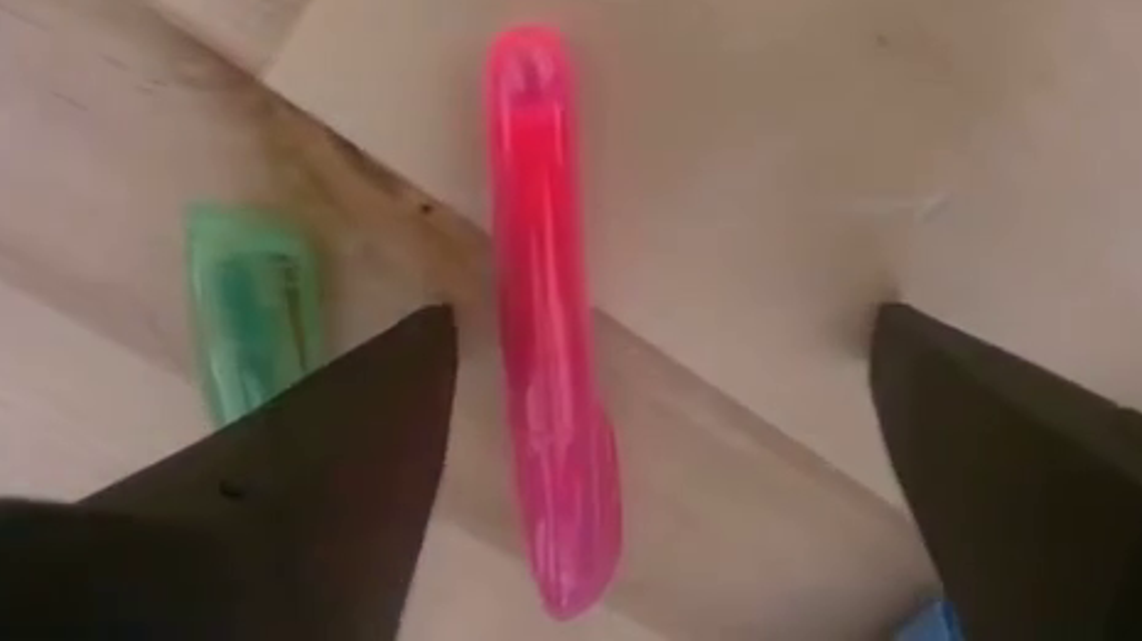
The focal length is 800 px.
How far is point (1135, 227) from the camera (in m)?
0.103
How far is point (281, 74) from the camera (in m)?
0.094
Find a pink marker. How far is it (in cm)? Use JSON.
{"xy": [563, 435], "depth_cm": 10.4}
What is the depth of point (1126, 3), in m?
0.090
